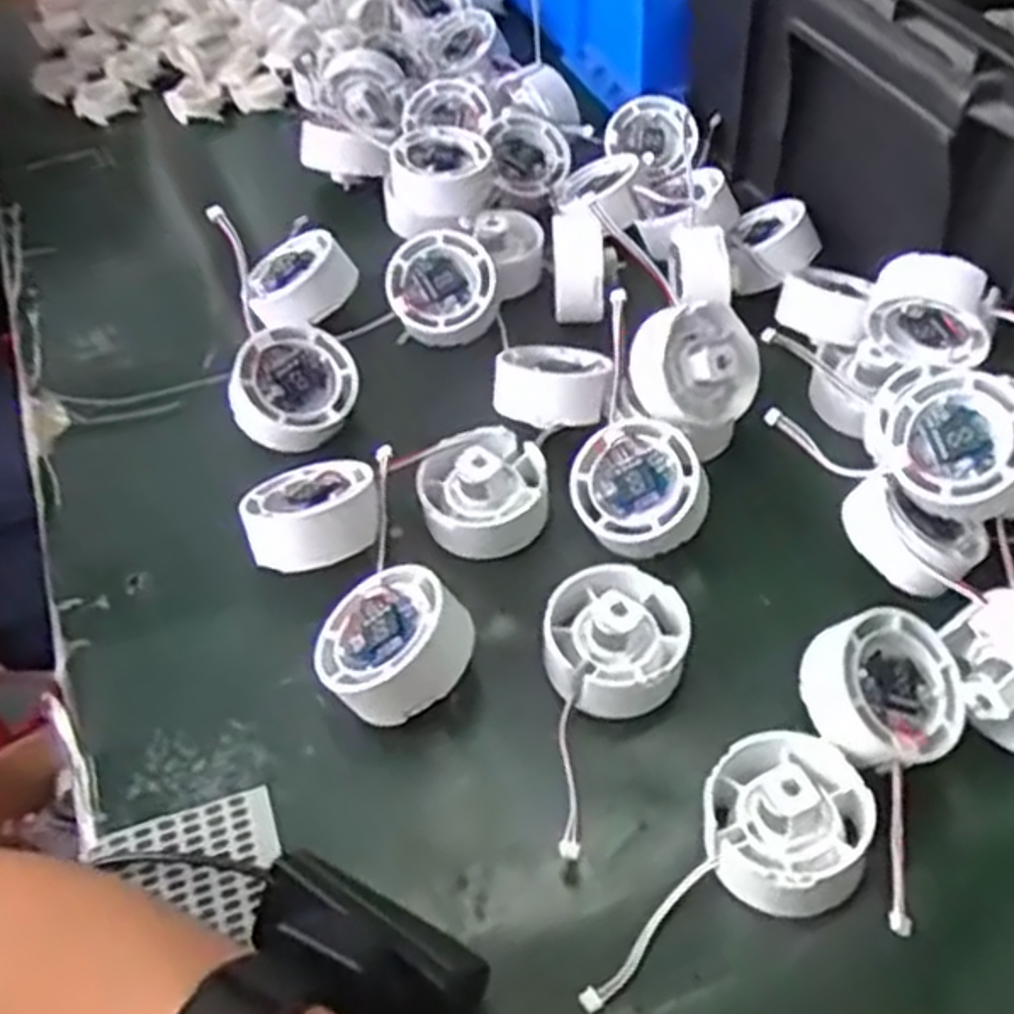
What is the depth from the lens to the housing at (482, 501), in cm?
45.8
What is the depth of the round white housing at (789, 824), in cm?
35.0
